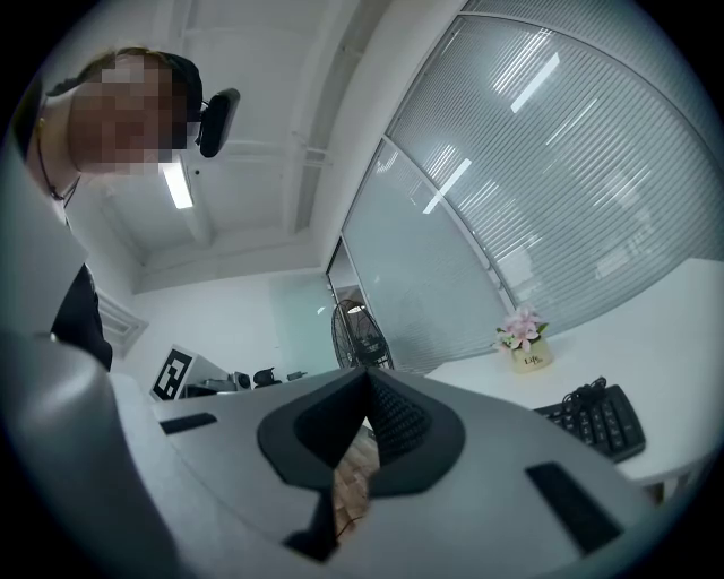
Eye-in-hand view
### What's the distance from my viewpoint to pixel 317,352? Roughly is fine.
It's about 192 cm away.

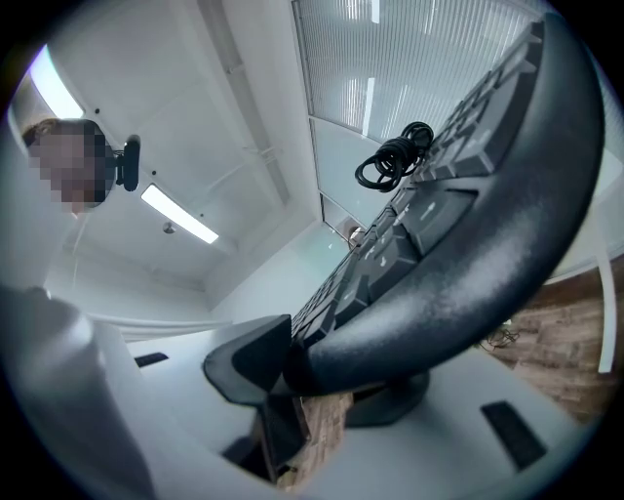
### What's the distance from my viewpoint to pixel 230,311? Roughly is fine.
It's about 249 cm away.

